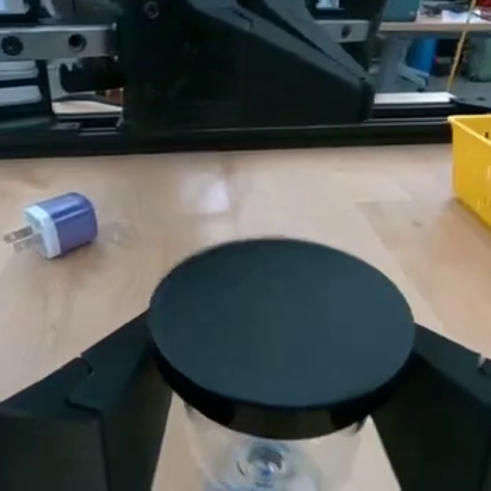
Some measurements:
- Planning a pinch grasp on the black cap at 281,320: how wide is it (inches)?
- roughly 1.7 inches
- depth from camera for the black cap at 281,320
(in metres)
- It's 0.078 metres away.
